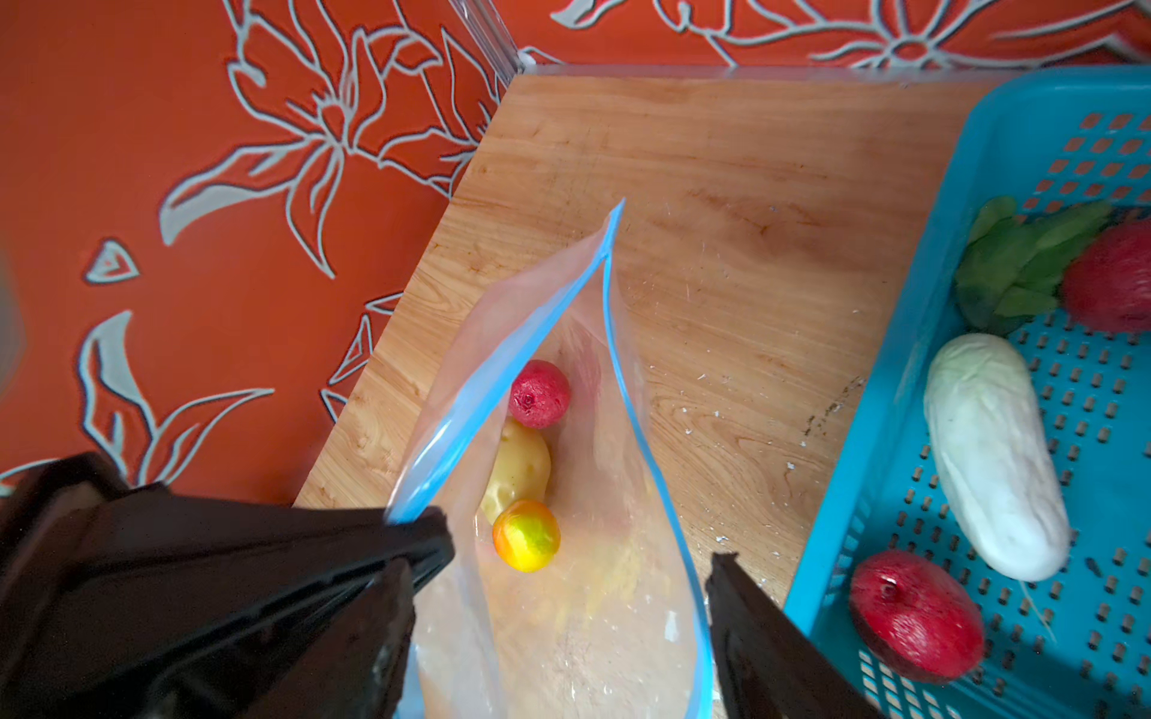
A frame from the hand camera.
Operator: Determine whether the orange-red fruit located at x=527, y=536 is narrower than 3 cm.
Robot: no
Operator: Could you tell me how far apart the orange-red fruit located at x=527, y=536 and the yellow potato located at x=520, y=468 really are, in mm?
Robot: 69 mm
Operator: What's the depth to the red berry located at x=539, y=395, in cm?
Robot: 37.4 cm
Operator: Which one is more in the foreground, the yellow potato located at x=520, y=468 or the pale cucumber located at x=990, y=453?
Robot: the pale cucumber
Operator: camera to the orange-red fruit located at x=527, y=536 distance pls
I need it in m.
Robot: 0.307 m
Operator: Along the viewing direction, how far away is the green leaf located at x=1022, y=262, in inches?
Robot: 10.1 in
